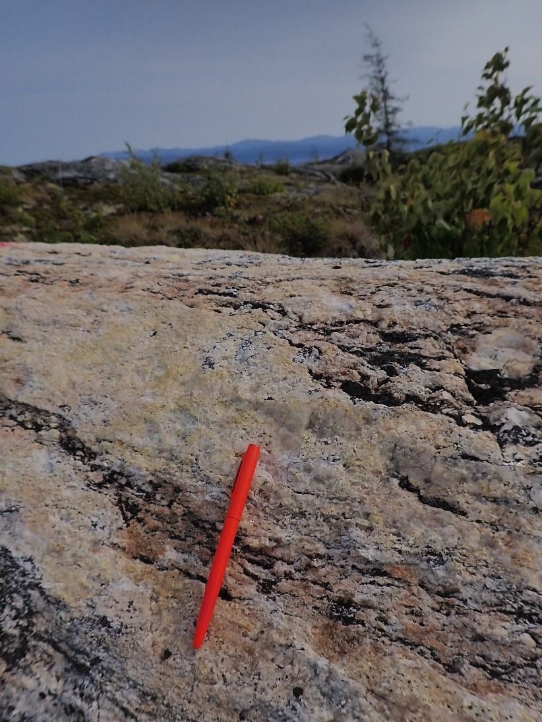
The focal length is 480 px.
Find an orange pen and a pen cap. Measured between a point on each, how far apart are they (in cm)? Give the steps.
Orange pen: at (225, 541), depth: about 29.0 cm
Pen cap: at (242, 481), depth: about 29.8 cm
Difference across the image: about 3.5 cm
Depth difference = 29.8 - 29.0 = 0.8 cm
Distance = sqrt(difference across the image^2 + depth difference^2) = sqrt(3.5^2 + 0.8^2) = 3.6 cm
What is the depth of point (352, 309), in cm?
34.8
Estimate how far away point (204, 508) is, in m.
0.300
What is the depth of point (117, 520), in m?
0.299
